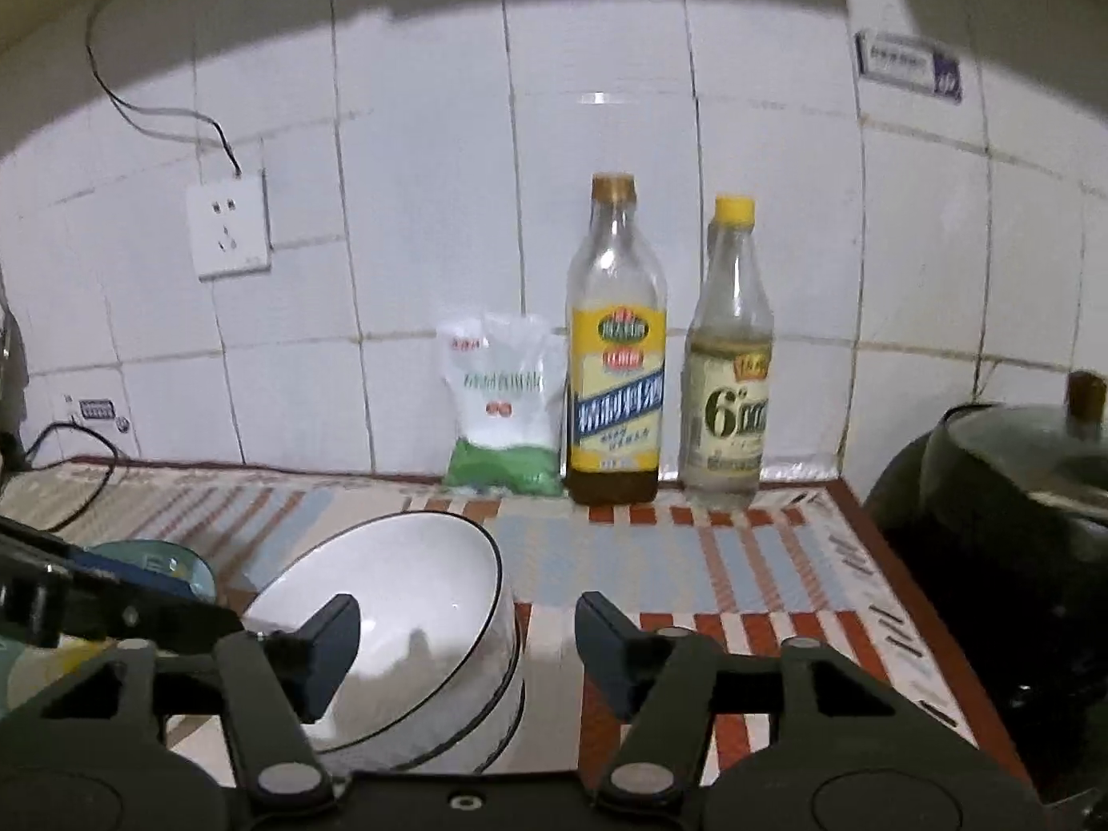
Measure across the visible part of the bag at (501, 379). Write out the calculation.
Actual span ≈ 14.7 cm
Edge pixels: (501, 315), (501, 488)
Apparent span = 488 − 315 = 173 px
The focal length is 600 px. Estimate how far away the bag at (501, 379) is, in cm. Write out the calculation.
Depth = focal length × actual span / apparent span = 600 × 14.7 / 173 = 51.0 cm
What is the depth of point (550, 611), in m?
0.361
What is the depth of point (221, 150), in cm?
47.6
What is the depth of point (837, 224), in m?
0.404
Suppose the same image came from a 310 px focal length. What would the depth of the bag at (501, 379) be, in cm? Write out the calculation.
Depth = focal length × actual span / apparent span = 310 × 14.7 / 173 = 26.3 cm
